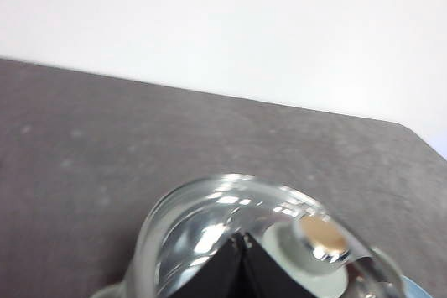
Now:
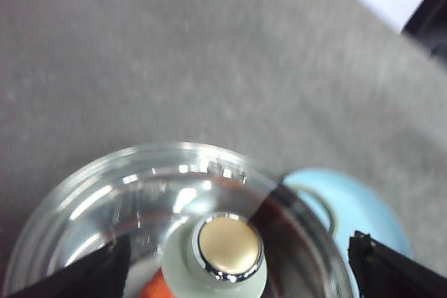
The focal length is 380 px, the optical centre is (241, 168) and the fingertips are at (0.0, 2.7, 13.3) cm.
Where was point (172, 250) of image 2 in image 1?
[273, 238]
